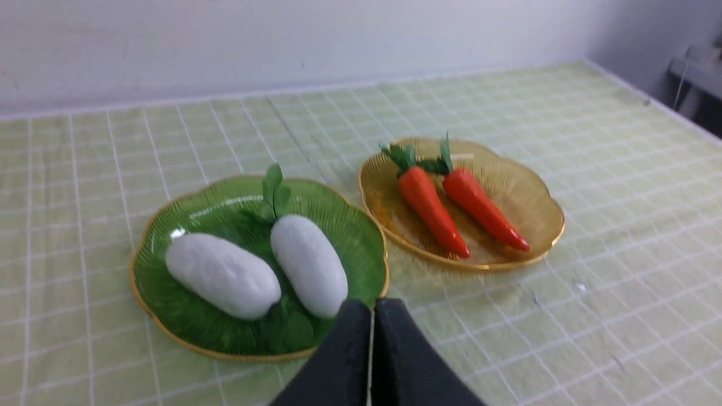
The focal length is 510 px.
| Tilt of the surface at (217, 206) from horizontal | 34 degrees |
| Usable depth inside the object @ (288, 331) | 41 mm |
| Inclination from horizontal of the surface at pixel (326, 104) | 0 degrees |
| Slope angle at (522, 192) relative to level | 40 degrees |
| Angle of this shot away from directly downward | 51 degrees |
